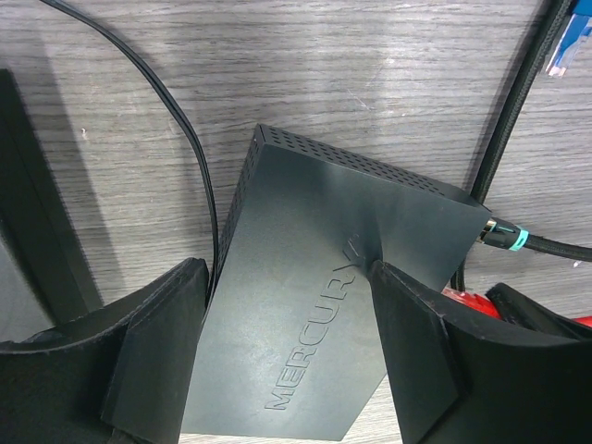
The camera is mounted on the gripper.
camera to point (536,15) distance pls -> ~0.134m
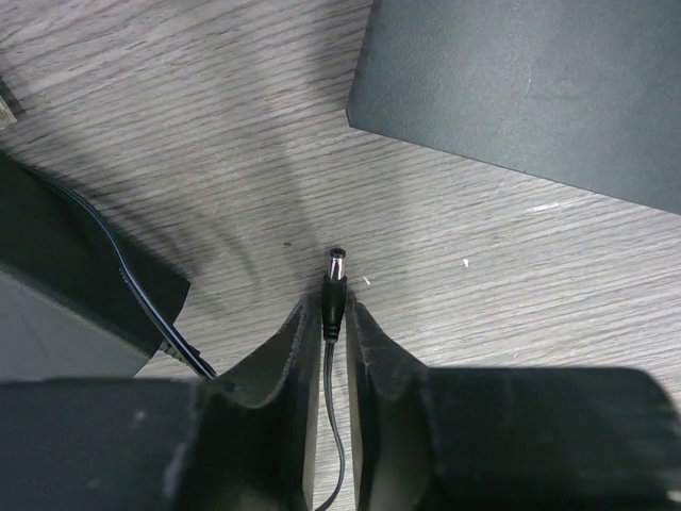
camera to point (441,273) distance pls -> ~0.146m
